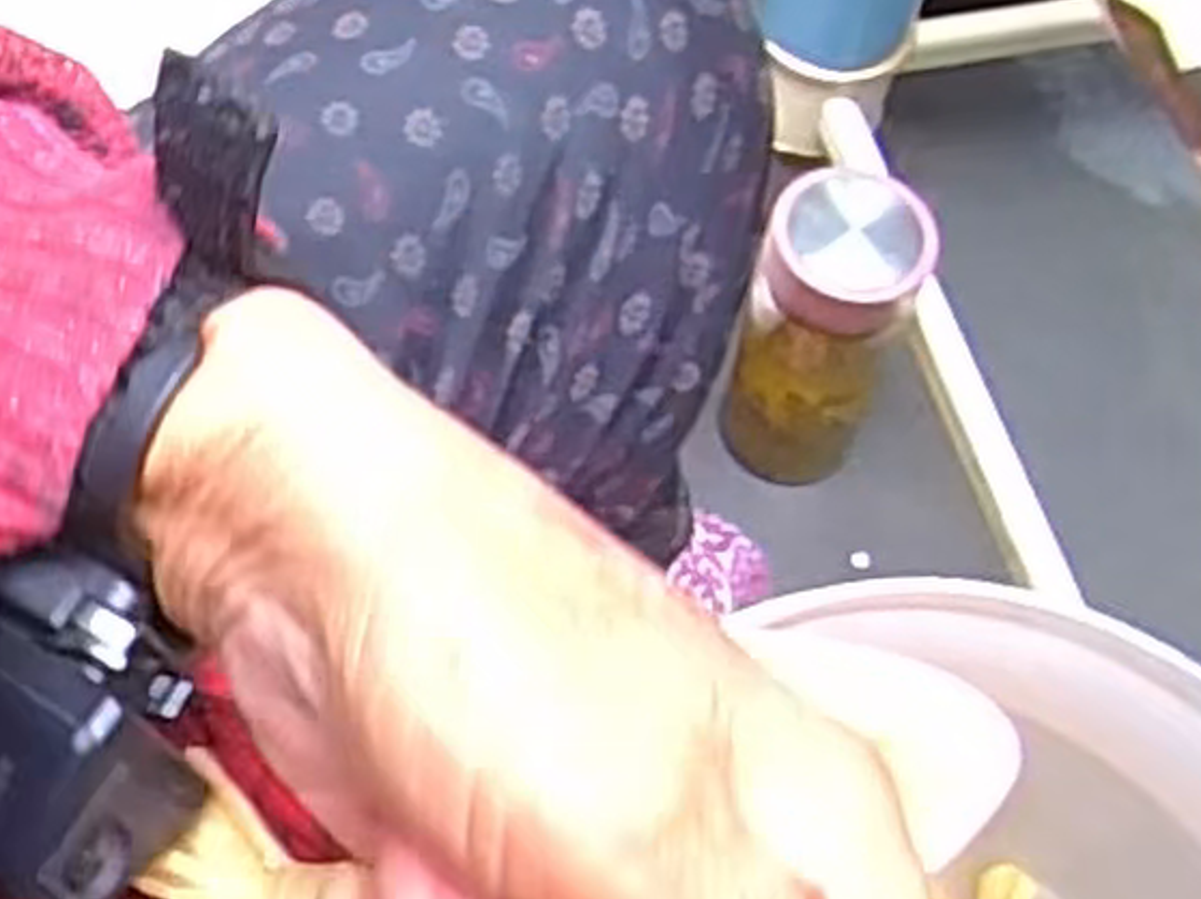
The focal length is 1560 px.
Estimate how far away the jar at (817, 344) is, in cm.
72.5
